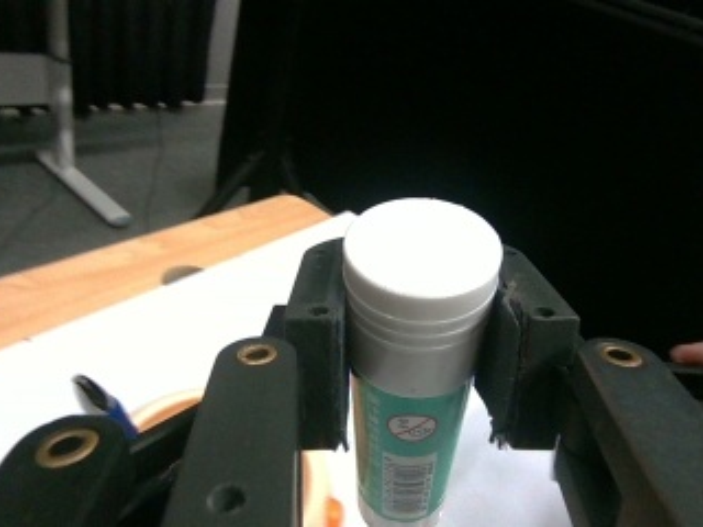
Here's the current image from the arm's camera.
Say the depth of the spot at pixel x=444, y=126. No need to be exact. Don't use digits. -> one hundred twenty-three centimetres
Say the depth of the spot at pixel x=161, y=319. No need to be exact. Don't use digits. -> thirty-nine centimetres
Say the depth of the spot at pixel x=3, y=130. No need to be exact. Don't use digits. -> one hundred eighty-one centimetres
